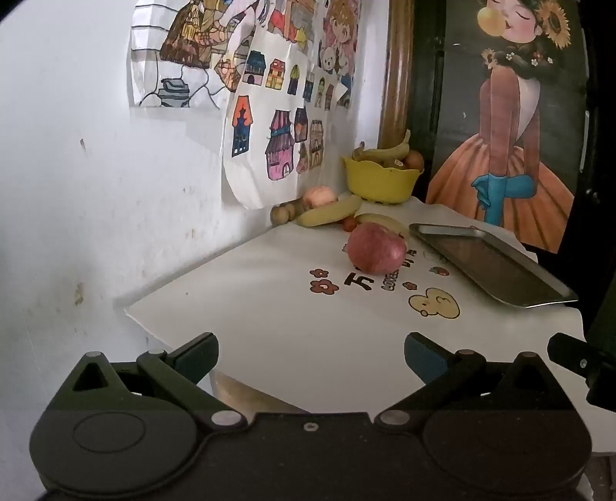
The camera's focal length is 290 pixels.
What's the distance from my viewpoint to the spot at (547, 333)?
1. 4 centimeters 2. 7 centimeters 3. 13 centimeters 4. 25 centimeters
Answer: 4
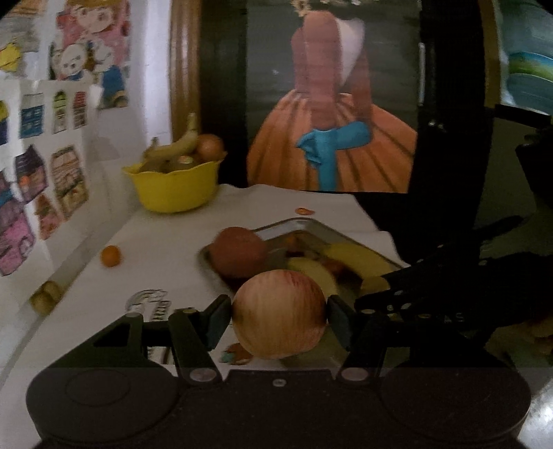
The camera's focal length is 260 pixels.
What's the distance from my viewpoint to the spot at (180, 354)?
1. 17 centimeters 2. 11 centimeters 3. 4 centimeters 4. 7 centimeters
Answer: 4
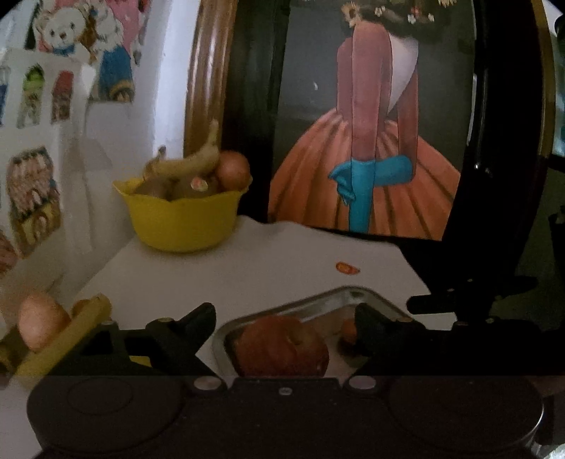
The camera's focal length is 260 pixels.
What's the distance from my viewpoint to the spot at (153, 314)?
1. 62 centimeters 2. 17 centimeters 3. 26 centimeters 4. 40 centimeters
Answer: 3
